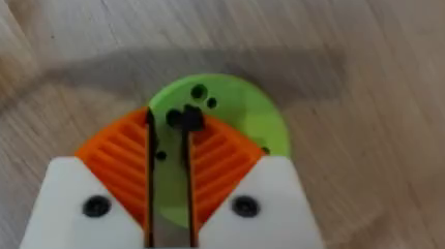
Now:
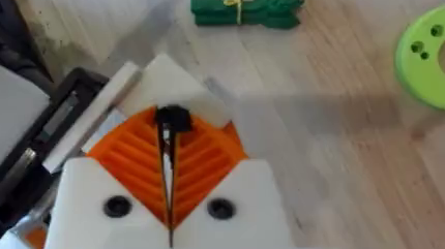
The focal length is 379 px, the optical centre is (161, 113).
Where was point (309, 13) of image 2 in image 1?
[1, 85]
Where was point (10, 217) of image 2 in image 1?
out of view
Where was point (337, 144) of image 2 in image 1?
out of view
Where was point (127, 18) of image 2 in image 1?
out of view
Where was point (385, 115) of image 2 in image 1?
hidden
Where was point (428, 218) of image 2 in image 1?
out of view
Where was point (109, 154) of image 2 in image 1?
on the gripper
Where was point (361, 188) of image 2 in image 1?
out of view
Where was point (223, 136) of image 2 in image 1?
on the gripper
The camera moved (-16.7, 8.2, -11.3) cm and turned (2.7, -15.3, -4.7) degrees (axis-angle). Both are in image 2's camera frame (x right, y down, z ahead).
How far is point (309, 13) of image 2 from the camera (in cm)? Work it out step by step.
Same point in image 1: (1, 85)
Lens distortion: small
With the camera's turn undone = (1, 85) rotated by (-2.7, 15.3, 4.7) degrees = (113, 96)
Disparity in x = 113 − 309 = -196 px
Pixels from centre = 113 − 161 = -48 px
Depth = (focal length × move right − pixels from centre × move ahead) / disparity = (379 × (-16.7) − (-48) × (-11.3)) / (-196) = (-6329.3 − 542.4) / (-196) = -6871.7 / (-196) = 35.1 cm
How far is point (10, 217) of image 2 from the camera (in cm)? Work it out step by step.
Same point in image 1: out of view, so can't triangulate
Estimated depth ≈ 20.5 cm
